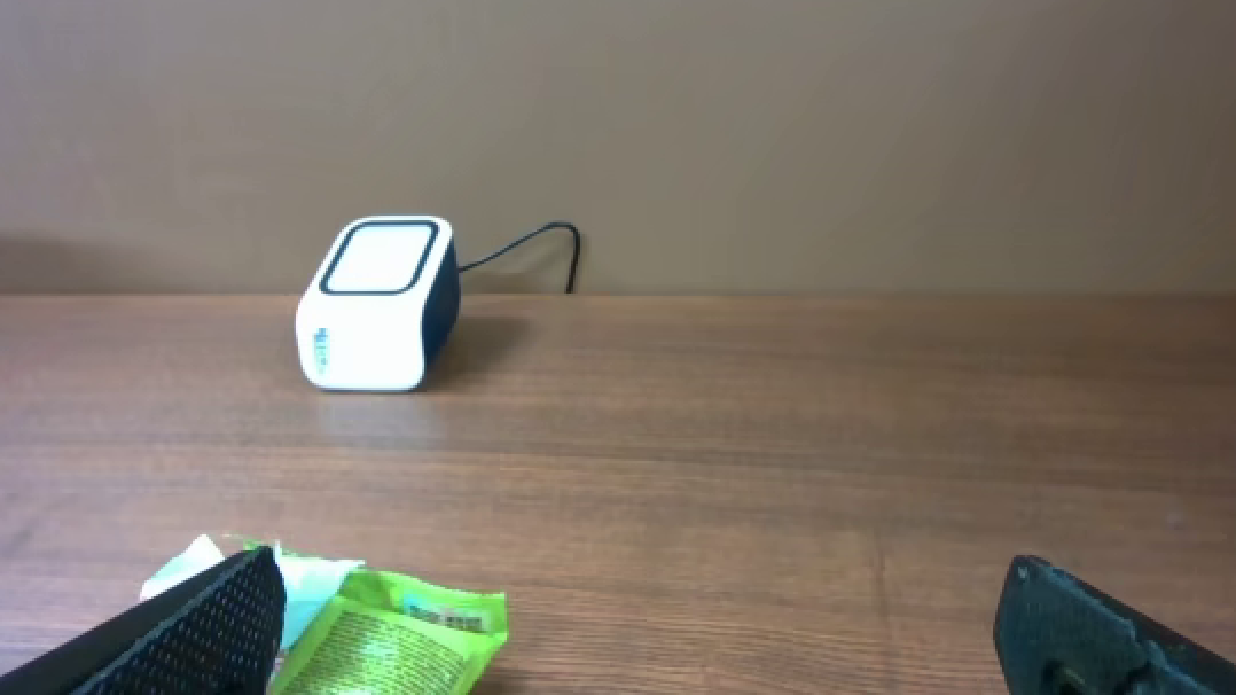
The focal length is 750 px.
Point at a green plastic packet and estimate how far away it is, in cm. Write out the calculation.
Position in the image: (400, 643)
Endpoints: (297, 642), (477, 678)
Span in pixels = sqrt((477 - 297)**2 + (678 - 642)**2) = 184 px
True span ~ 6.5 cm
Distance = focal length * true span / span in pixels = 750 * 6.5 / 184 = 26.5 cm
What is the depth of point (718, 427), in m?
0.45
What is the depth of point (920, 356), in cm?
51.4
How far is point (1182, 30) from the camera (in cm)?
50.8
